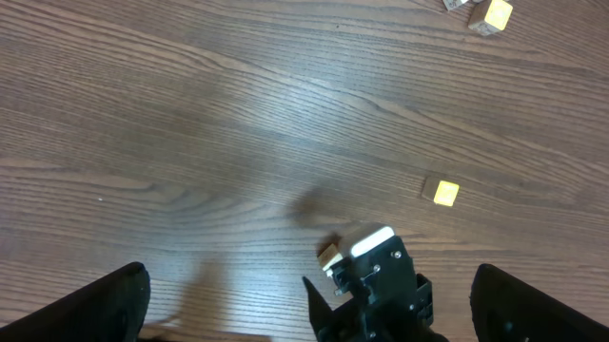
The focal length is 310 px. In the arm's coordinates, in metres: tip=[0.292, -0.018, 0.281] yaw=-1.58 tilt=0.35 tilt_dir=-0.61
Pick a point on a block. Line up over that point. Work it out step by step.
Block: pixel (441, 190)
Going straight down, the gripper lands at: (257, 158)
Offset right in the image: about 0.230 m
Offset up in the image: about -0.040 m
Image right, in the arm's axes = (cos(yaw), sin(yaw)) = (cos(-1.58), sin(-1.58)) = (-0.009, -1.000)
Image up, in the arm's axes = (-sin(yaw), cos(yaw)) = (1.000, -0.009)
Move = offset right * image right + offset up * image up = 0.230 * (-0.009, -1.000) + (-0.040) * (1.000, -0.009) = (-0.042, -0.230) m
New position = tip + move = (0.292, -0.018) + (-0.042, -0.230) = (0.250, -0.248) m
Distance to move = sqrt((-0.042)^2 + (-0.230)^2) = 0.234 m
Lined up already (within 0.02 m)? 0.234 >= 0.02, so no
